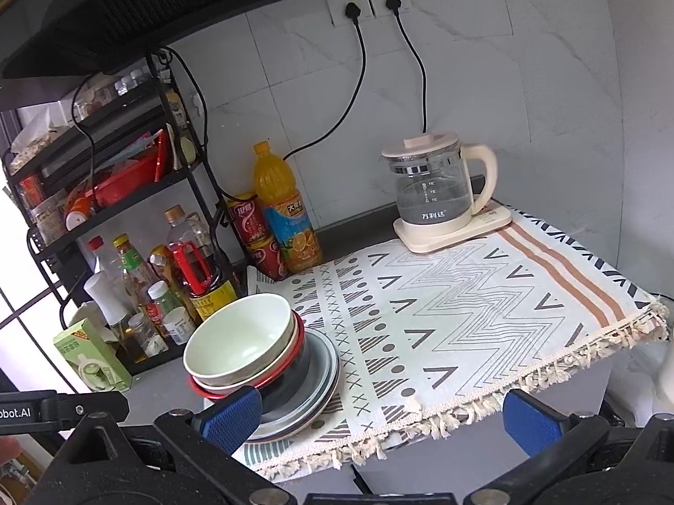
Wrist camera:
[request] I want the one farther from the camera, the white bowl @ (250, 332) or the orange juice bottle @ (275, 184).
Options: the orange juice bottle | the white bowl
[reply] the orange juice bottle
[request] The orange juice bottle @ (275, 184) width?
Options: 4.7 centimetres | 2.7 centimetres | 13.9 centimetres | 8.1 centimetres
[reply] 8.1 centimetres
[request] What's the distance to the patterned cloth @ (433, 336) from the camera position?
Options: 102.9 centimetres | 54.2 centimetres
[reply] 54.2 centimetres
